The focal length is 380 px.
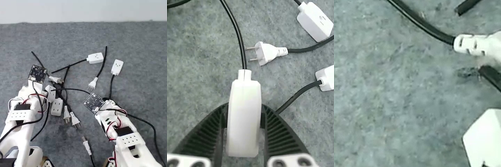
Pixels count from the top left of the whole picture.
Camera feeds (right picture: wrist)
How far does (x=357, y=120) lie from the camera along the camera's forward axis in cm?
17.8

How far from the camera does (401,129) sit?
0.561ft

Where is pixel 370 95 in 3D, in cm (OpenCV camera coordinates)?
(-2.2, 0.6, 18.1)

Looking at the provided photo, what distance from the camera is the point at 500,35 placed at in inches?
6.35

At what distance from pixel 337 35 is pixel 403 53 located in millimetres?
37

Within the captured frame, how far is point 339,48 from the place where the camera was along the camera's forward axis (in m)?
0.195

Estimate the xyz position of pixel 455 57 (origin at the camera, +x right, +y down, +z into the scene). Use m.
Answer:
(0.018, -0.012, 0.177)

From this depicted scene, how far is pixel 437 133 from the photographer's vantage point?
0.166 metres

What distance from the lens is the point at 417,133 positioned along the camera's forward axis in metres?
0.168

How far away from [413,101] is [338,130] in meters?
0.038

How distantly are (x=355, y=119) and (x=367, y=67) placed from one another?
26 millimetres

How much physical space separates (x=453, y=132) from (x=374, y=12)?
0.076 m

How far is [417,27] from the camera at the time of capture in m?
0.188

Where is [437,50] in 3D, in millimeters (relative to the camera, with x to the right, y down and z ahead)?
(9, -16, 181)

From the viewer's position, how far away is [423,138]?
167 millimetres

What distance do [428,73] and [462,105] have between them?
0.91 inches

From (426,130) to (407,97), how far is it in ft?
0.062

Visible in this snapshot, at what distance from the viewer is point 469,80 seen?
17.1cm
